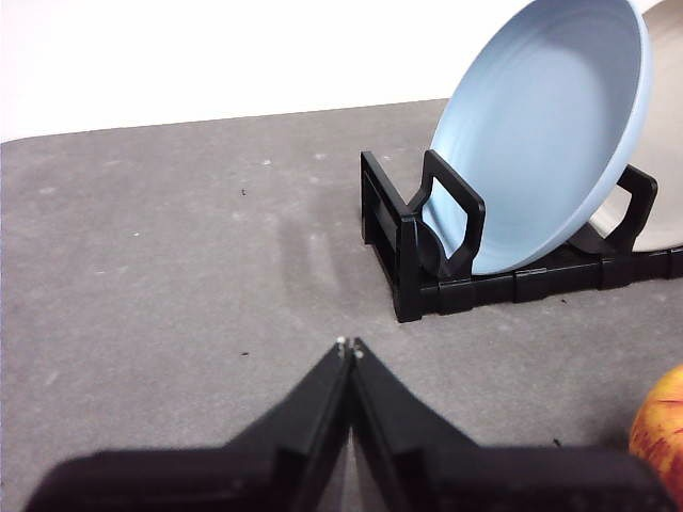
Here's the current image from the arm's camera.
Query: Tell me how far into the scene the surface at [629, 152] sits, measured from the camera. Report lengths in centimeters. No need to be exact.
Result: 25 centimeters.
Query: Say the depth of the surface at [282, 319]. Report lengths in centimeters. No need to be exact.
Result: 33 centimeters.
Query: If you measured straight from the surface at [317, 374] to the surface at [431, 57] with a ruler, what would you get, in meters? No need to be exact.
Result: 0.74 meters.
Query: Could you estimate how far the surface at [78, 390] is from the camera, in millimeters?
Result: 280 millimeters.
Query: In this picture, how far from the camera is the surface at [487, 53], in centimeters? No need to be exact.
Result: 39 centimeters.
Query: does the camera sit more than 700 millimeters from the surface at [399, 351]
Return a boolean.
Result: False
